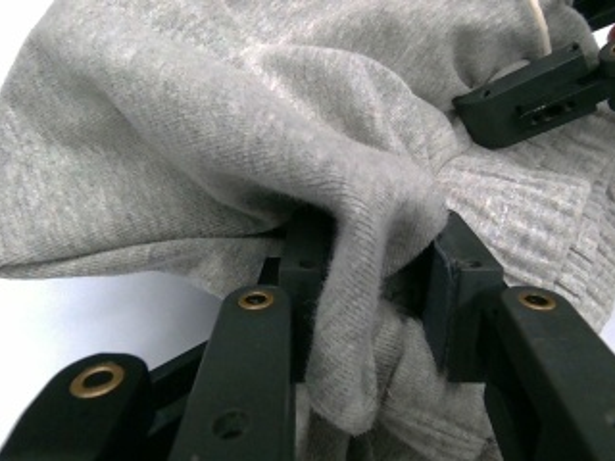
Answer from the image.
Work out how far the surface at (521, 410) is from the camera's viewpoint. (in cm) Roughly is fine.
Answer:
Depth: 6cm.
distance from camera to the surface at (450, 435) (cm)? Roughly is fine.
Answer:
Its depth is about 8cm.
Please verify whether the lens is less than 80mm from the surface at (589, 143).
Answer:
no
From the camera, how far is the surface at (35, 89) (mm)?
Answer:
Approximately 98mm.
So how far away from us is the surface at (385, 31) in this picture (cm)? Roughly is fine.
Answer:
Roughly 12cm from the viewpoint.
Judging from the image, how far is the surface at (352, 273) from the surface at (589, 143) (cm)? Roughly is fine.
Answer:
It's about 10cm.
